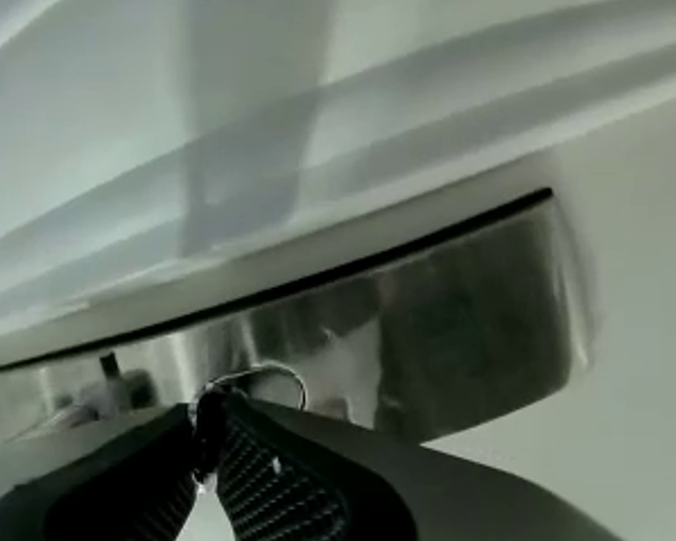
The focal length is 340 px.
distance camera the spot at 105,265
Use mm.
92 mm
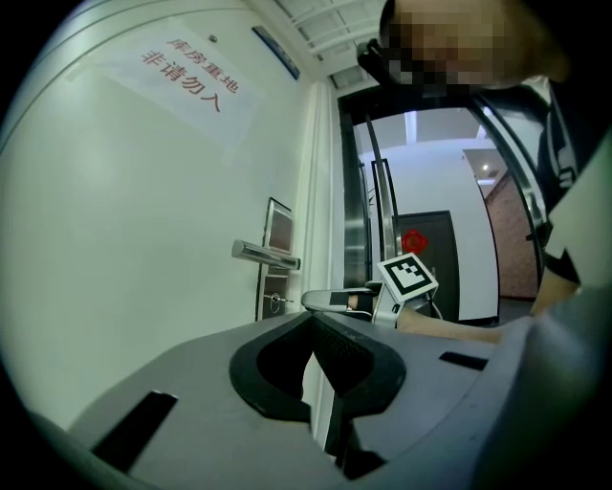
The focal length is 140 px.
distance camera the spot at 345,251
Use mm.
679 mm
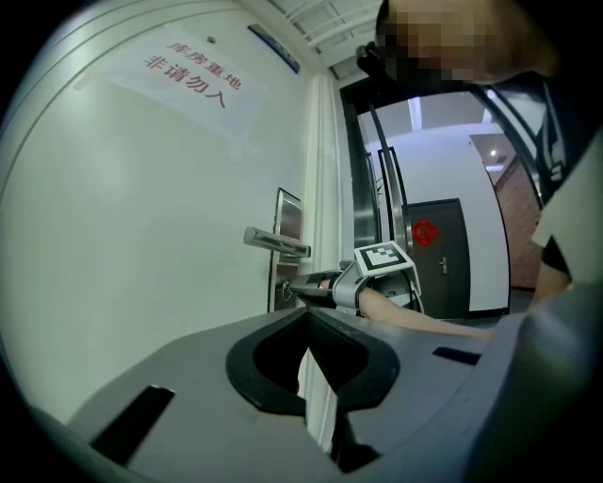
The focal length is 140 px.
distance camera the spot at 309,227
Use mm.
330 mm
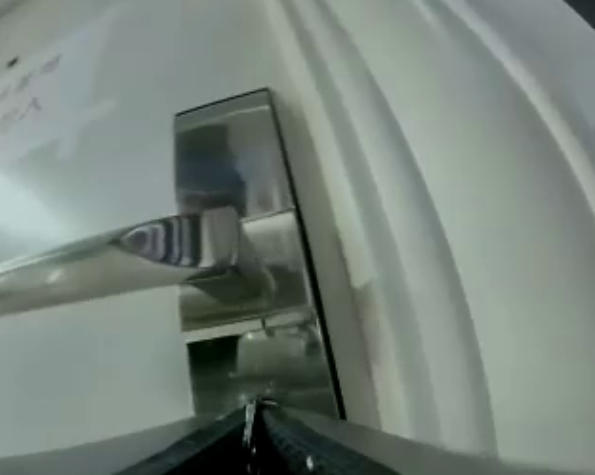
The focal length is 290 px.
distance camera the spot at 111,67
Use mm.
235 mm
